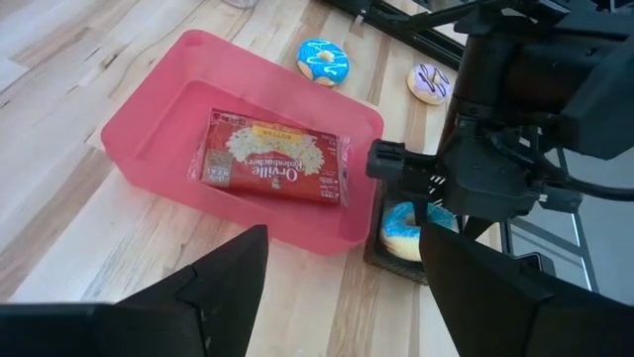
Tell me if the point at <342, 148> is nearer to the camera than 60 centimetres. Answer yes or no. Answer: Yes.
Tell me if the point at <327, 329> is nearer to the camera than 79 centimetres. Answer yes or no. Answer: Yes.
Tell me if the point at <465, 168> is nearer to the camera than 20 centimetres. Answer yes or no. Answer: No.
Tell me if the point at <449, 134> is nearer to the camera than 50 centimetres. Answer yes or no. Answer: Yes.
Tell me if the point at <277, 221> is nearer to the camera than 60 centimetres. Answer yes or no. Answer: Yes.
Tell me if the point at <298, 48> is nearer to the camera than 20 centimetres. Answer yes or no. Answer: No.
